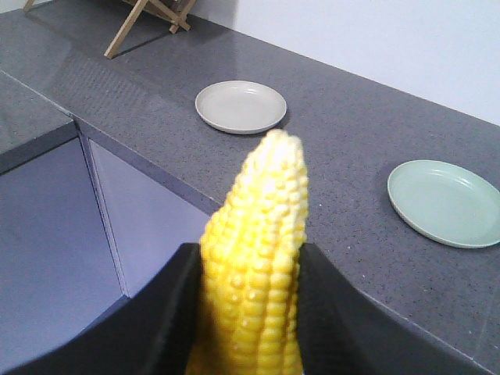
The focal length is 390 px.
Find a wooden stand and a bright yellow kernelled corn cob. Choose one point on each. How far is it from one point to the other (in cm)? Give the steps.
Wooden stand: pixel (176, 16), depth: about 113.9 cm
Bright yellow kernelled corn cob: pixel (254, 236), depth: about 10.3 cm
Gap in the image plane: about 53.5 cm
Depth gap = 113.9 - 10.3 = 103.6 cm
Straight-line distance = sqrt(gap in the image plane^2 + depth gap^2) = sqrt(53.5^2 + 103.6^2) = 116.6 cm
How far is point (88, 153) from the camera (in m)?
0.836
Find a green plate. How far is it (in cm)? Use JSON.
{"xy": [450, 205], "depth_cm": 65.9}
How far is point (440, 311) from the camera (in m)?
0.522
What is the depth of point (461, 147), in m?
0.793
